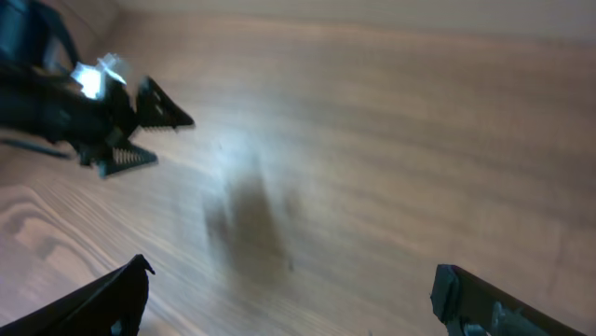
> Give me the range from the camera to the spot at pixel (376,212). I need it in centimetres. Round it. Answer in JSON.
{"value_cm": 44}
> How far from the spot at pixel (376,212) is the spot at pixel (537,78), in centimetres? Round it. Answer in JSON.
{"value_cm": 32}
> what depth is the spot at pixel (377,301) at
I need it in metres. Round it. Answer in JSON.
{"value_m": 0.39}
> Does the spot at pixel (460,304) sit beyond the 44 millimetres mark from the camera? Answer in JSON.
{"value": true}
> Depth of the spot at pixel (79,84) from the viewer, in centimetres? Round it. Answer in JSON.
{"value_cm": 35}
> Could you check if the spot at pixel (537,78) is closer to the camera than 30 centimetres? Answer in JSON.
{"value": false}
